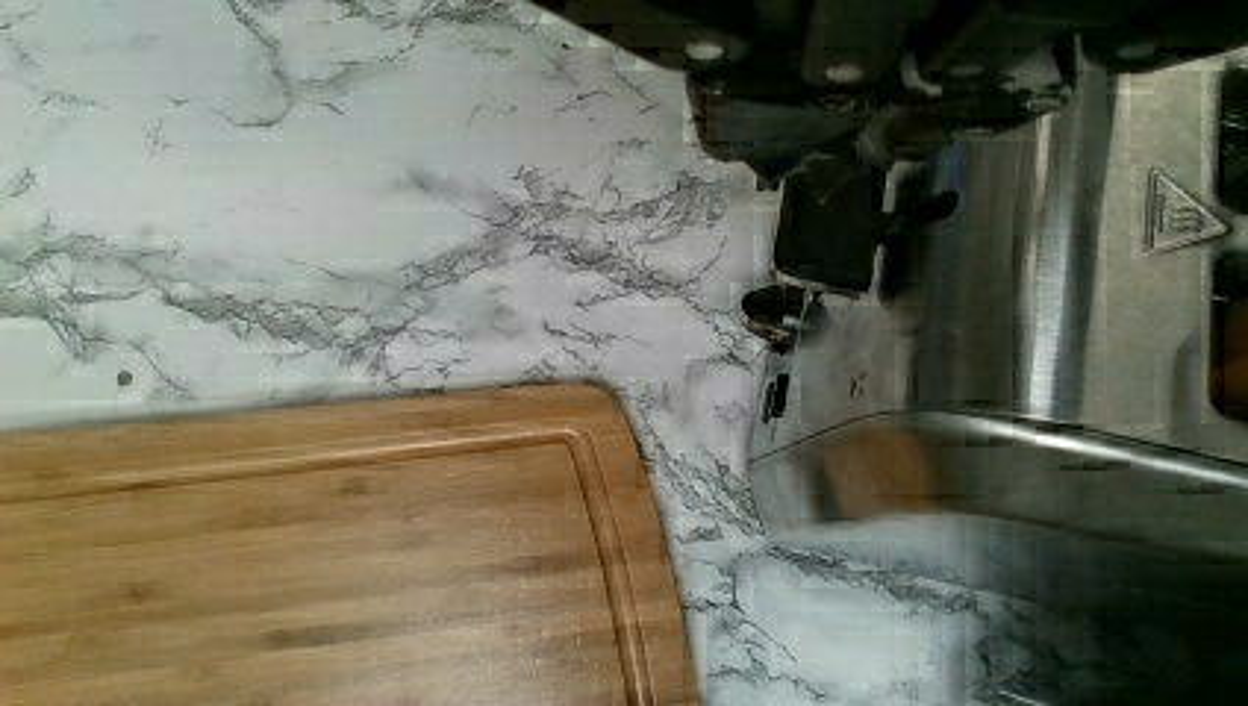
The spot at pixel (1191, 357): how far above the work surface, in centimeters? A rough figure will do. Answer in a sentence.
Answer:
Measured up from the work surface, the spot at pixel (1191, 357) is at 19 centimeters.
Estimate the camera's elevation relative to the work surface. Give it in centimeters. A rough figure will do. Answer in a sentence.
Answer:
The lens's height over the work surface is 37 centimeters.
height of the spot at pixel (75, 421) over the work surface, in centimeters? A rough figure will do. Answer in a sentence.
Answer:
Relative to the work surface, the height of the spot at pixel (75, 421) is 0 centimeters.
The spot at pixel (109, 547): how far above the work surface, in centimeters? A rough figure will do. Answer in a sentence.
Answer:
Relative to the work surface, the height of the spot at pixel (109, 547) is 2 centimeters.
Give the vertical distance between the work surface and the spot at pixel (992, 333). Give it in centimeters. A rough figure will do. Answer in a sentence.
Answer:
Measured up from the work surface, the spot at pixel (992, 333) is at 18 centimeters.
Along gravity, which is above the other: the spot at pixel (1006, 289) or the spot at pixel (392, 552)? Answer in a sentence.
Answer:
The one that's higher is the spot at pixel (1006, 289).
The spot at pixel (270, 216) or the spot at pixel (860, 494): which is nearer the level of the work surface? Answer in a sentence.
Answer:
Of the spot at pixel (270, 216) and the spot at pixel (860, 494), the spot at pixel (270, 216) is lower.
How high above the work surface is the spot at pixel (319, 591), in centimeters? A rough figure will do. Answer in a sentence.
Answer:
Relative to the work surface, the height of the spot at pixel (319, 591) is 2 centimeters.
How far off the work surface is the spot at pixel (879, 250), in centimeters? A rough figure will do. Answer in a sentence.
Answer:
Measured up from the work surface, the spot at pixel (879, 250) is at 15 centimeters.
